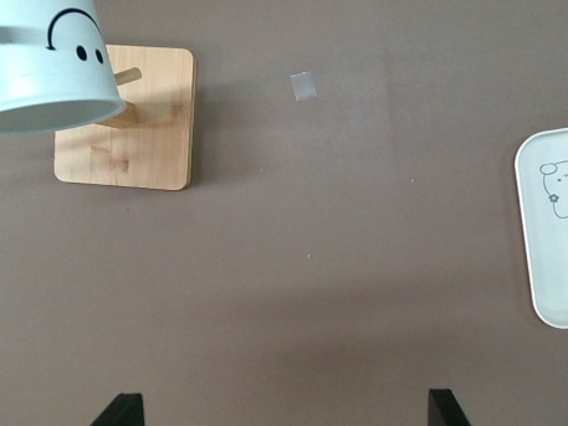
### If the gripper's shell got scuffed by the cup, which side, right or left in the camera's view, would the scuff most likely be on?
Left

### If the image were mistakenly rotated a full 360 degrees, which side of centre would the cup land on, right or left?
Left

